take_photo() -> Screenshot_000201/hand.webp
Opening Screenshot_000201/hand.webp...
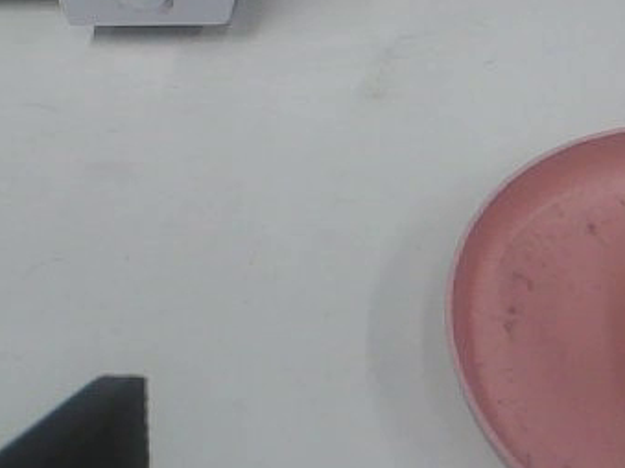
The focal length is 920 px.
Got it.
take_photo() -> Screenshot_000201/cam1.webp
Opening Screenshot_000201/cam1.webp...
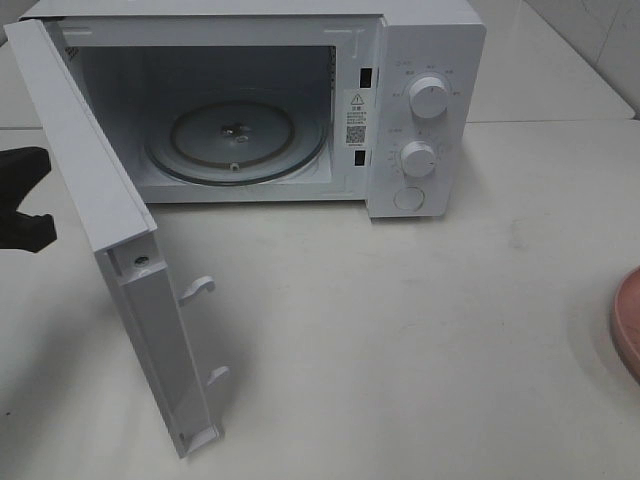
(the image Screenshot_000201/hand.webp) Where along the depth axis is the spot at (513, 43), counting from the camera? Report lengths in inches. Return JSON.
{"estimate_in": 20.4}

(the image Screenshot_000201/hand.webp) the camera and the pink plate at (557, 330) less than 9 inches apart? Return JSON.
{"estimate": false}

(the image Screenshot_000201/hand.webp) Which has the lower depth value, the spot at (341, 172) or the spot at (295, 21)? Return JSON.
{"estimate": "spot at (341, 172)"}

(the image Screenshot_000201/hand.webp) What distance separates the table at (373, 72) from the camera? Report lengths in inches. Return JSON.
{"estimate_in": 20.3}

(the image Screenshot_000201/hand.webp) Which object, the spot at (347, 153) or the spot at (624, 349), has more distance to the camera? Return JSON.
{"estimate": "spot at (347, 153)"}

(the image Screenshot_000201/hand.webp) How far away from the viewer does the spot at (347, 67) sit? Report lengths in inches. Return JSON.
{"estimate_in": 20.4}

